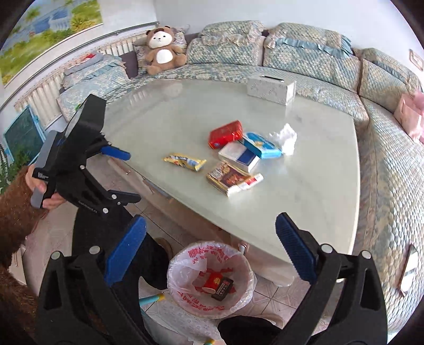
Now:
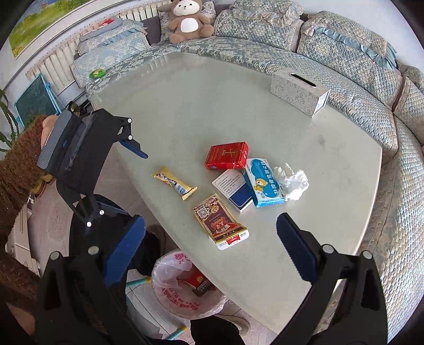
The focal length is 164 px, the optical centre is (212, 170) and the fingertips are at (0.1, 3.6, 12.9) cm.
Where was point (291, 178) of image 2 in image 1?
[282, 132]
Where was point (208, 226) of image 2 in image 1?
[224, 183]
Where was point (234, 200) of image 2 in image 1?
[241, 160]
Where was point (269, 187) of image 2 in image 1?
[266, 145]
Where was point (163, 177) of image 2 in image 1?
[173, 157]
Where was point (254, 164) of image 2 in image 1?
[249, 135]
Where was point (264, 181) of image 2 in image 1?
[261, 142]
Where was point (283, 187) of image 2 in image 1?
[277, 144]
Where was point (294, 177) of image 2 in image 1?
[283, 132]
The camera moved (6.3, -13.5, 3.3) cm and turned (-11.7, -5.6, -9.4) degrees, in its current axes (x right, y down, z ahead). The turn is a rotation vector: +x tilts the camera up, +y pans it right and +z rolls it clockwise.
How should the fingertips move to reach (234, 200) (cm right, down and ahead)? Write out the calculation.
In image 1: (241, 160)
Lens distortion: small
Corrected for the turn = (241, 160) rotated by (11.7, 5.6, 9.4) degrees = (263, 132)
Shift in y = 132 − 200 = -68 px
Pixels from centre = 132 − 170 = -38 px
Depth = (focal length × move down − pixels from centre × move ahead) / shift = (164 × (-13.5) − (-38) × 3.3) / (-68) = (-2214 − (-125.4)) / (-68) = -2088.6 / (-68) = 30.7 cm
Right of the camera = (x − centre x) × depth / focal length = (234 − 212) × 30.7 / 164 = 4.1 cm
Down from the camera = (y − centre y) × depth / focal length = (200 − 170) × 30.7 / 164 = 5.6 cm
Offset = (right, down, depth) − fingertips = (4.1, 5.6, 30.7) − (0.1, 3.6, 12.9) = (4.0, 2.0, 17.8) cm
Between the fingers? no
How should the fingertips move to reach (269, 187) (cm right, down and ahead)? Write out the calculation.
In image 1: (266, 145)
Lens distortion: small
Corrected for the turn = (266, 145) rotated by (11.7, 5.6, 9.4) degrees = (294, 119)
Shift in y = 119 − 187 = -68 px
Pixels from centre = 119 − 170 = -51 px
Depth = (focal length × move down − pixels from centre × move ahead) / shift = (164 × (-13.5) − (-51) × 3.3) / (-68) = (-2214 − (-168.3)) / (-68) = -2045.7 / (-68) = 30.1 cm
Right of the camera ≈ 10.9 cm
Down from the camera ≈ 3.3 cm
Offset = (right, down, depth) − fingertips = (10.9, 3.3, 30.1) − (0.1, 3.6, 12.9) = (10.8, -0.3, 17.2) cm
Between the fingers? no
